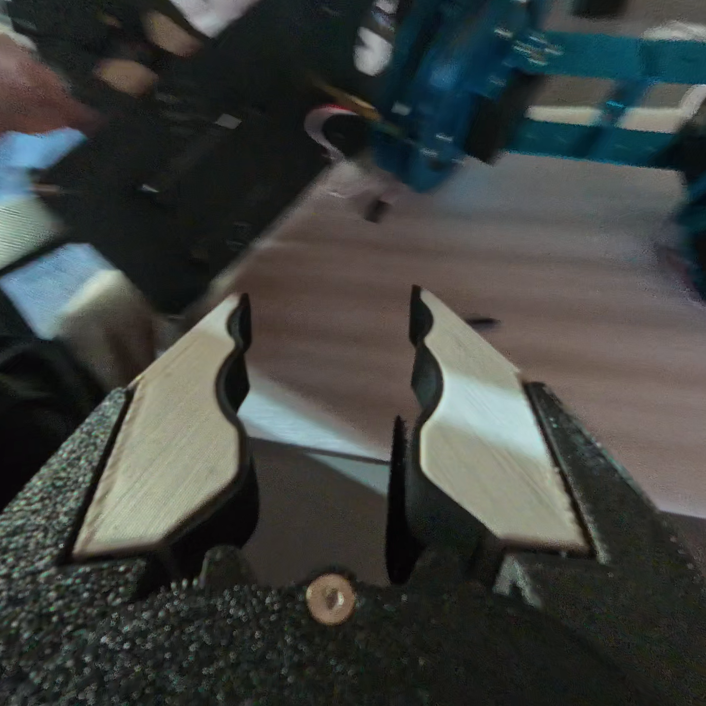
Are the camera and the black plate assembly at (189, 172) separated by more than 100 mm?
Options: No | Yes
Yes
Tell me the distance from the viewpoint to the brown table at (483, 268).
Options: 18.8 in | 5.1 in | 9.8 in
9.8 in
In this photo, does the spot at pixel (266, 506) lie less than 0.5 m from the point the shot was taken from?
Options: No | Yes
Yes
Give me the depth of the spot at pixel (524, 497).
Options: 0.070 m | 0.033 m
0.070 m
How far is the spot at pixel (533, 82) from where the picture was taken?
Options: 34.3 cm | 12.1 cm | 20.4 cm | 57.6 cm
20.4 cm
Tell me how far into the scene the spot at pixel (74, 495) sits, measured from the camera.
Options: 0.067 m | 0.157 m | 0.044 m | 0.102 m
0.067 m
